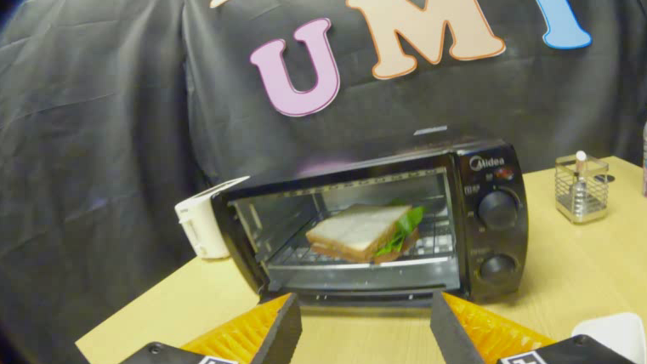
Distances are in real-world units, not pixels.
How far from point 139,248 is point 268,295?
0.659 m

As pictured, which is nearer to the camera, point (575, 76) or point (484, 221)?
point (484, 221)

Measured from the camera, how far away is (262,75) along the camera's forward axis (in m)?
0.821

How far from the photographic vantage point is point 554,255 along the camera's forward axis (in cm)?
26.4

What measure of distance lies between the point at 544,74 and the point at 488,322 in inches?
28.02

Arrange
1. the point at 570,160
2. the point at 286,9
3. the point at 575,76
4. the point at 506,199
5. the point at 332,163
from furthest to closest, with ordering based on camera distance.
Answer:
the point at 286,9
the point at 575,76
the point at 570,160
the point at 332,163
the point at 506,199

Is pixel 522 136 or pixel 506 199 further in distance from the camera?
pixel 522 136

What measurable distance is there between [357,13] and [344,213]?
62.2 cm

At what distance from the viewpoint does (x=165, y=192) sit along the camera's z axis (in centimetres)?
85.3

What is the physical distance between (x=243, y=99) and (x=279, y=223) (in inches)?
25.29

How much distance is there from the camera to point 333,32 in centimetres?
67.0

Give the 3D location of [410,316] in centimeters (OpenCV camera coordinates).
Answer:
(9.4, 18.0, 27.5)

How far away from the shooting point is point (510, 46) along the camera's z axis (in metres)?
0.487

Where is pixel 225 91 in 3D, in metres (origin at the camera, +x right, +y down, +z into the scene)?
(-0.357, -0.362, 0.897)

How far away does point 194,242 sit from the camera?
615mm

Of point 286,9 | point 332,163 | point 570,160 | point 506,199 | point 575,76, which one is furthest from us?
point 286,9

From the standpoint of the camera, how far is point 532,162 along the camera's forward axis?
56.1 cm

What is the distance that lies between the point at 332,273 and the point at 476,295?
18.1 centimetres

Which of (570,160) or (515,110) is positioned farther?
(515,110)

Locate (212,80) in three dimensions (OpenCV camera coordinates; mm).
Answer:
(-420, -421, 904)

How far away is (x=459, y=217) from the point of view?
0.736 feet

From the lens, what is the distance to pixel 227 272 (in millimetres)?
529

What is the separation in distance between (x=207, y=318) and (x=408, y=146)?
0.424 metres
